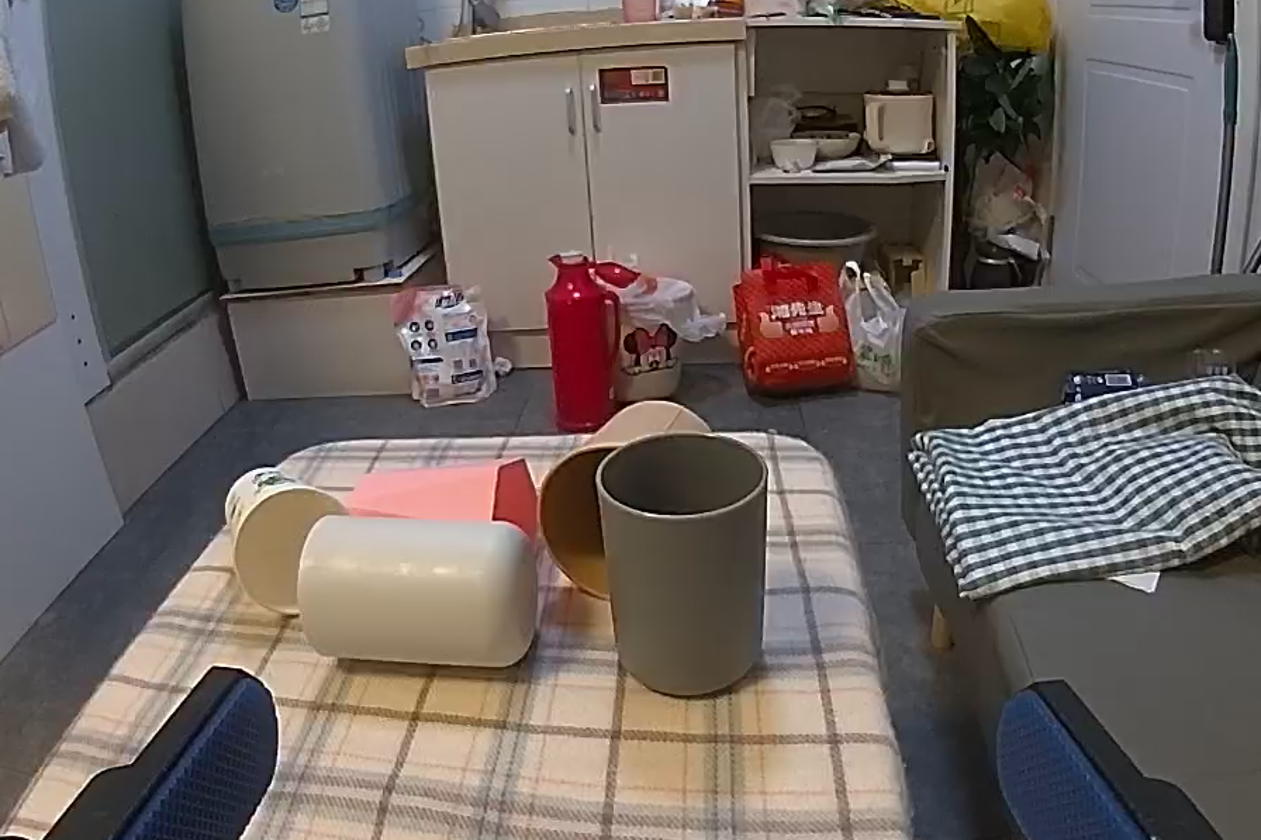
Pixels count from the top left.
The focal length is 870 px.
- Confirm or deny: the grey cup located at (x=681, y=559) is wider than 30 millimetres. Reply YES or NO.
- YES
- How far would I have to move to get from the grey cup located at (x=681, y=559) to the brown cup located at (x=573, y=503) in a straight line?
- 121 millimetres
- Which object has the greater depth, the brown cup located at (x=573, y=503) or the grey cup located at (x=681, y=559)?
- the brown cup
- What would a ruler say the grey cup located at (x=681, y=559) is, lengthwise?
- 118 millimetres
